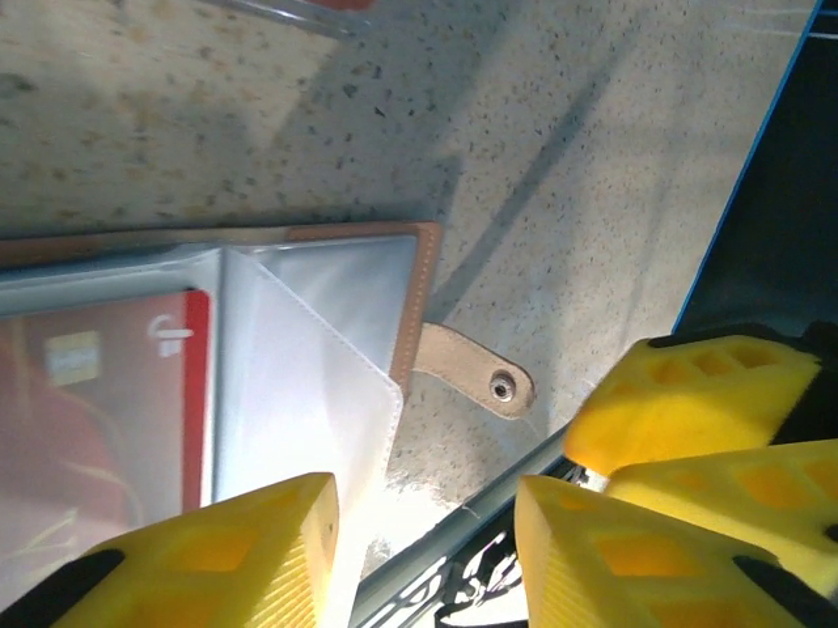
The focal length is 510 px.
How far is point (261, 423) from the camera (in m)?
0.142
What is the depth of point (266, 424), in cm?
14.4
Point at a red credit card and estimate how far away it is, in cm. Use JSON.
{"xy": [102, 382], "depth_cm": 10.2}
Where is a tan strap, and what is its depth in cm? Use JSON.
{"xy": [449, 356], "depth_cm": 19.3}
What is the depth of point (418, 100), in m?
0.148
